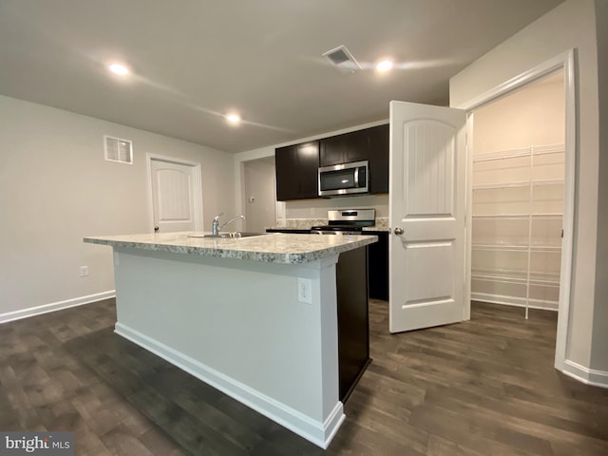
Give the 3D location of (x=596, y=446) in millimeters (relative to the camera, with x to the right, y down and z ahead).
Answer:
(1282, 957, 1075)

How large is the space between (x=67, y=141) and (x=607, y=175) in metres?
4.78

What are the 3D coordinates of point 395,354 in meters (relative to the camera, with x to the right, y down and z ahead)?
(0.69, 0.95, 1.84)

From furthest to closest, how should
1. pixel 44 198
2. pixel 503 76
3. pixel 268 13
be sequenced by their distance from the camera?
pixel 44 198, pixel 503 76, pixel 268 13

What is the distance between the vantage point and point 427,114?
2107mm

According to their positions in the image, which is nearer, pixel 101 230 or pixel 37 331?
pixel 37 331

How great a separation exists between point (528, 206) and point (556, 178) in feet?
1.15

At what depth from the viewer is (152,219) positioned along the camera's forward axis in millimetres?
3635

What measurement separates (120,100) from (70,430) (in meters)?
2.85

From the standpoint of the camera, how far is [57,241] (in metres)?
2.83

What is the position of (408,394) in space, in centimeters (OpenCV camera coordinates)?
(60, 96, 142)

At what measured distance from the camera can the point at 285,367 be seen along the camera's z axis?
1220 millimetres

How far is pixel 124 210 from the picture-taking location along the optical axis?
132 inches

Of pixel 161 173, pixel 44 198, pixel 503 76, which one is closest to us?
pixel 503 76

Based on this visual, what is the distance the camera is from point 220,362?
59.4 inches

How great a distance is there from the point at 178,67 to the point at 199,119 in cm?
111

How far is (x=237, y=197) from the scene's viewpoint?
16.3ft

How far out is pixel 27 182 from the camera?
2619mm

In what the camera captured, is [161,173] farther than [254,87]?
Yes

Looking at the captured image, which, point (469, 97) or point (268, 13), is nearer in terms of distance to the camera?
point (268, 13)

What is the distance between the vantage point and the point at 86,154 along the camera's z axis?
303 centimetres

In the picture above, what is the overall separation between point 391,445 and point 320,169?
3126mm

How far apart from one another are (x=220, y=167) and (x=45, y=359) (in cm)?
355
